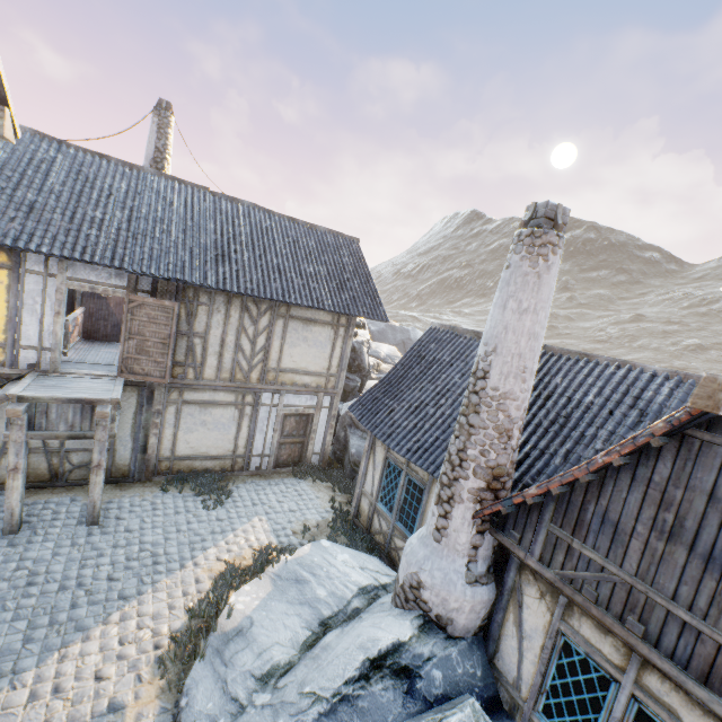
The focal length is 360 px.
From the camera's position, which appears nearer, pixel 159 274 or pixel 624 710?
pixel 624 710

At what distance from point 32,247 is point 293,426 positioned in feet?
26.9

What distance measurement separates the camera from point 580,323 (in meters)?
64.7

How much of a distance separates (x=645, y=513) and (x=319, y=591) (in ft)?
19.1

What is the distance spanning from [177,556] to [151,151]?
14.1m

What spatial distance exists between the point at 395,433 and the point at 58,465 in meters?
8.69

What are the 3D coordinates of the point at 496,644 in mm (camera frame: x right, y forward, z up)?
(2103, 5586, -4390)

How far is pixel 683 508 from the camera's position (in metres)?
3.77

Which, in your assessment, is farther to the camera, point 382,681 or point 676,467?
point 382,681

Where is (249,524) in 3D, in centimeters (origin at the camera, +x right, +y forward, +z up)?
(-292, 949, -429)

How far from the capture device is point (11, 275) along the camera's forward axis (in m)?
8.07

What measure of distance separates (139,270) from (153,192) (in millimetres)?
3494

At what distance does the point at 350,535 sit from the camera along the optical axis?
384 inches

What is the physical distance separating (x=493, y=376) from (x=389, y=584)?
5436mm

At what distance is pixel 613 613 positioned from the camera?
13.8 ft

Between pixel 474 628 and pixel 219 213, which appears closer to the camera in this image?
pixel 474 628

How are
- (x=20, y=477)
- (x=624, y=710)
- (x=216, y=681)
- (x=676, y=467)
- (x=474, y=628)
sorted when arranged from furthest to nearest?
(x=20, y=477)
(x=474, y=628)
(x=216, y=681)
(x=624, y=710)
(x=676, y=467)

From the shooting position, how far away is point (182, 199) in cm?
1112

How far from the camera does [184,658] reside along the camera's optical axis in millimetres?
5750

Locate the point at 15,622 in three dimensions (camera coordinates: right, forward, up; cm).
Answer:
(-562, 587, -425)

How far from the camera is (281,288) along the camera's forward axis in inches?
431

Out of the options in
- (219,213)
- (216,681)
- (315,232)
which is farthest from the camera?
(315,232)
